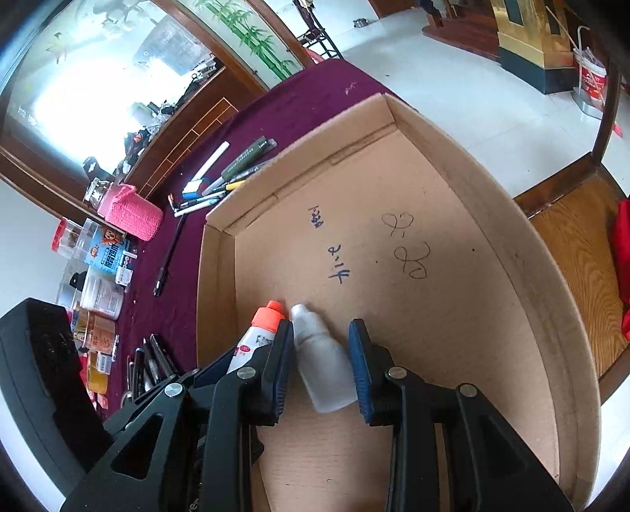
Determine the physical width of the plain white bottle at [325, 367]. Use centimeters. 2.6
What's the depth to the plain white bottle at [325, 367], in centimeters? 11.7
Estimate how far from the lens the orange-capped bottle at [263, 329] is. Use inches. 5.9
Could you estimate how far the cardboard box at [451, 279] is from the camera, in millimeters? 115
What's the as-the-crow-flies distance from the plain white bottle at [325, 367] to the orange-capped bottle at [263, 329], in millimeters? 52
